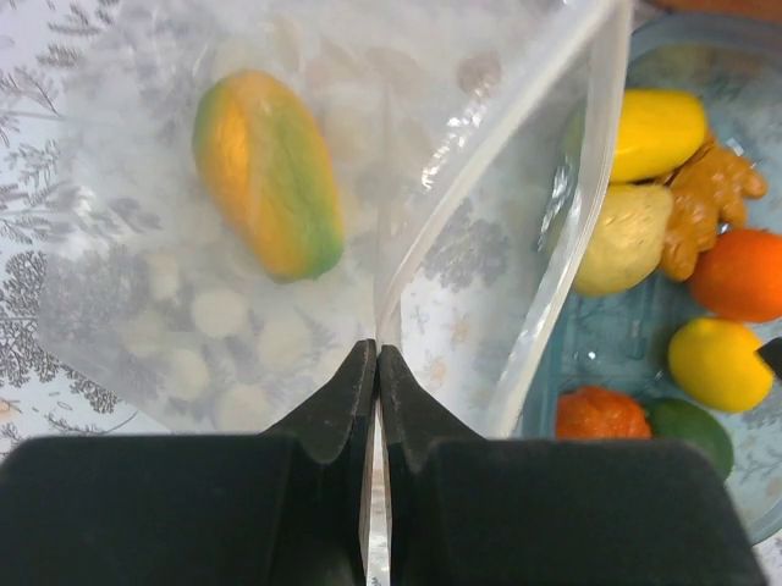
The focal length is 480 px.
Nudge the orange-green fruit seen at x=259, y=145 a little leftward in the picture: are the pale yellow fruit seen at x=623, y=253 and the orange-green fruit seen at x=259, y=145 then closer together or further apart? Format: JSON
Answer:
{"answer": "further apart"}
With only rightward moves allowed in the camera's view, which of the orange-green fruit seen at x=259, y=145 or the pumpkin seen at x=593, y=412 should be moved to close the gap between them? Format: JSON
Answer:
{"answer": "the orange-green fruit"}
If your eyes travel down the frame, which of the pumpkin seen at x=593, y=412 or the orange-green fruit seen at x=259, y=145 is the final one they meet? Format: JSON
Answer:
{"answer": "the pumpkin"}
